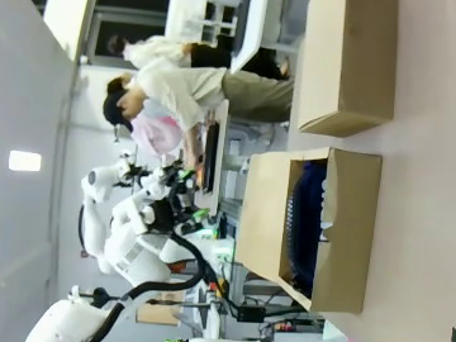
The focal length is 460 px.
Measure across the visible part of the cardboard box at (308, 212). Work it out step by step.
Real span ≈ 24.1 cm
Opposite edges: (296, 300), (317, 149)
Span in the image = √((317 - 296)² + (300 - 149)²) = 152 px
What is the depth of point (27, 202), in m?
3.953
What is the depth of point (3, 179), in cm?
327.2
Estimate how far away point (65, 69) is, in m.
4.731
